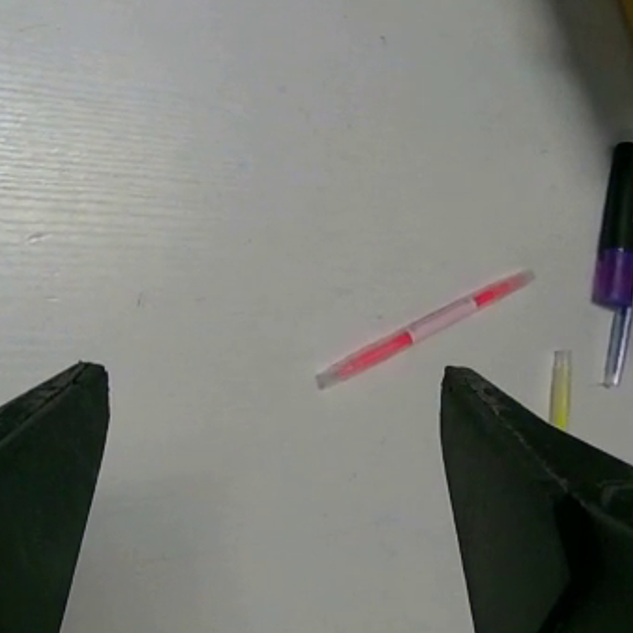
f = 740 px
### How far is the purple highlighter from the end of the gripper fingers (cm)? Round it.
38 cm, roughly.

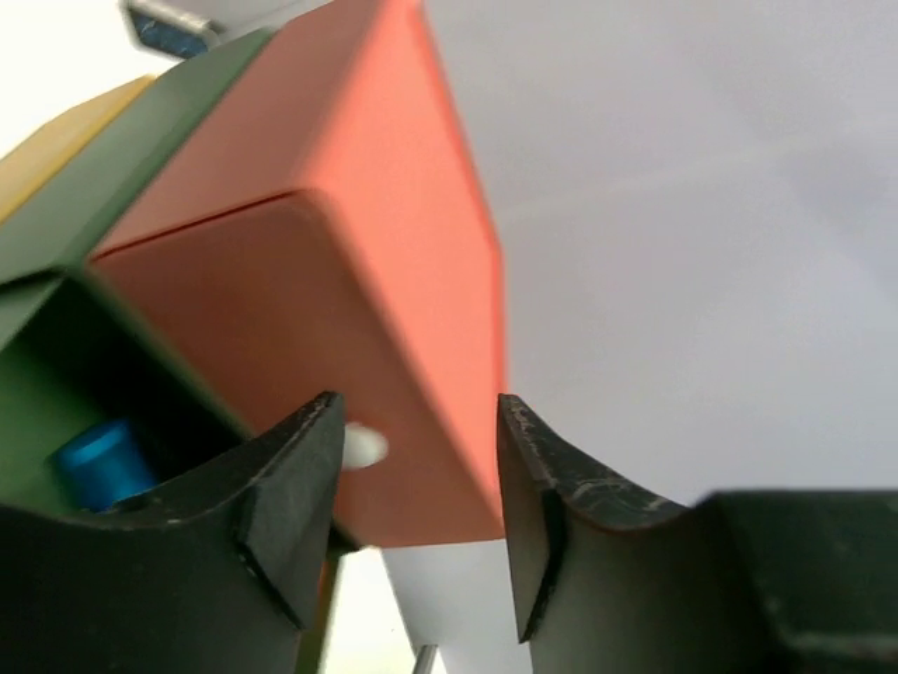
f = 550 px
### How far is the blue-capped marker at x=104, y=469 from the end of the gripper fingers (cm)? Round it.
14 cm, roughly.

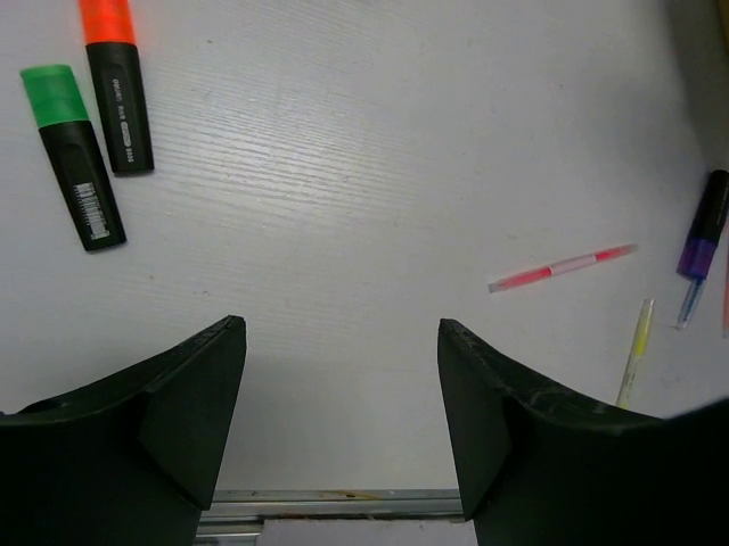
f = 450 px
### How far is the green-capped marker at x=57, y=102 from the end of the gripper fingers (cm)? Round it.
22 cm, roughly.

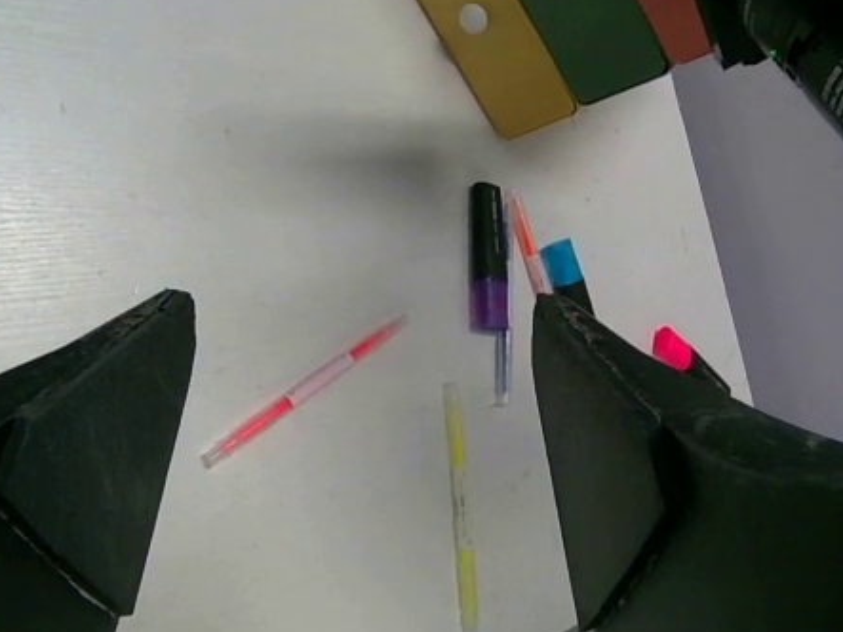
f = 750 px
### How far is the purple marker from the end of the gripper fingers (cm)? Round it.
38 cm, roughly.

